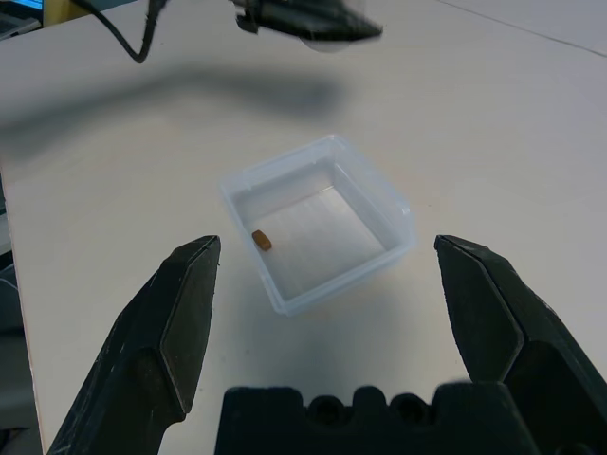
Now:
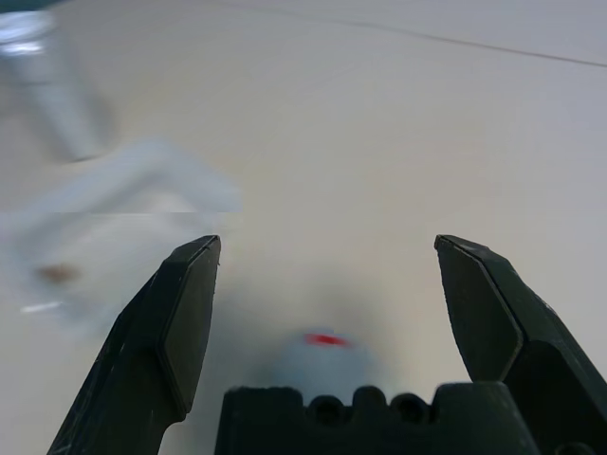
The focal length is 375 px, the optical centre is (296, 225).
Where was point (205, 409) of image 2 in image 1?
hidden
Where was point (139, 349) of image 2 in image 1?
on the gripper
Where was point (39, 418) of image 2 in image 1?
hidden
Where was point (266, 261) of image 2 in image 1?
[408, 282]
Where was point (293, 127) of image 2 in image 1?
[460, 146]
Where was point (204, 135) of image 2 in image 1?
[367, 132]
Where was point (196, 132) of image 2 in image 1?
[360, 127]
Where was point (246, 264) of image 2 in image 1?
[387, 280]
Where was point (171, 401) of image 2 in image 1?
on the gripper
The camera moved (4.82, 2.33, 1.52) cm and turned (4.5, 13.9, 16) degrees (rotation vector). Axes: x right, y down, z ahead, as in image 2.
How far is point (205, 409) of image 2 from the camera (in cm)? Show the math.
Same point in image 1: hidden, so can't triangulate
Depth ≈ 20.7 cm
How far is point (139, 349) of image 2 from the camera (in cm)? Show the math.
Same point in image 1: it moves with the camera, so can't triangulate
Depth ≈ 7.5 cm
